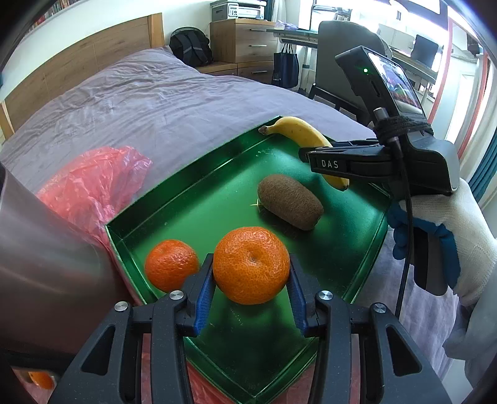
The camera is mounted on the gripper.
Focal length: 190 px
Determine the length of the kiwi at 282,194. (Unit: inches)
It comes to about 2.8 in.
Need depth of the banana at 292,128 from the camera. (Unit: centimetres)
21.6 cm or so.
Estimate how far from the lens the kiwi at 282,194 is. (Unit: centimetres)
The kiwi at 282,194 sits about 18.5 cm away.
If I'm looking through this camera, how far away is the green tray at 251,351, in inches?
The camera is 4.9 in from the green tray at 251,351.
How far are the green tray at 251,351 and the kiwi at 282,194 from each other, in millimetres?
Approximately 147 mm.
